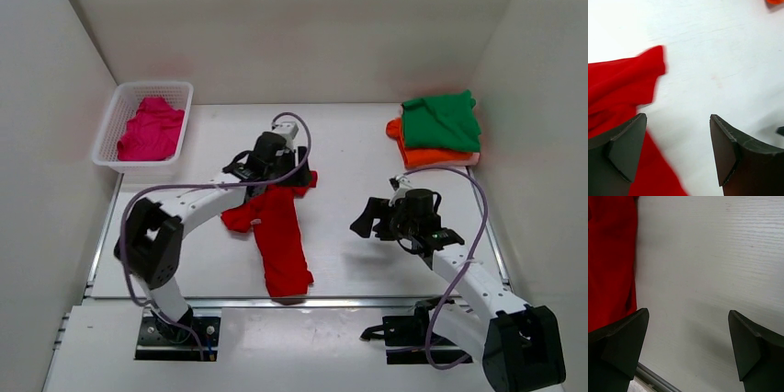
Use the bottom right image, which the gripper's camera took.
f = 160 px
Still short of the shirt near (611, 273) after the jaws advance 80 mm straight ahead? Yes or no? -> Yes.
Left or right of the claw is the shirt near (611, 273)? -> Left.
